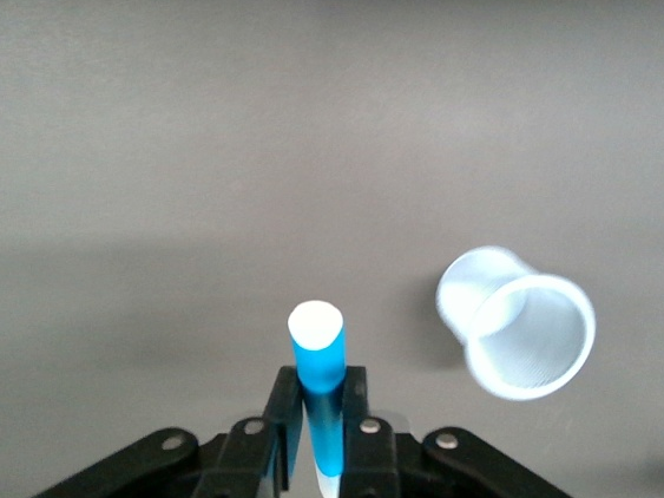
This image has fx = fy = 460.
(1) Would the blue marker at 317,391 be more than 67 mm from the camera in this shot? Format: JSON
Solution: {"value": true}
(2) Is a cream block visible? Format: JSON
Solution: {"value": false}
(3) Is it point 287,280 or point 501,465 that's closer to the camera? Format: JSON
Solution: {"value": "point 501,465"}
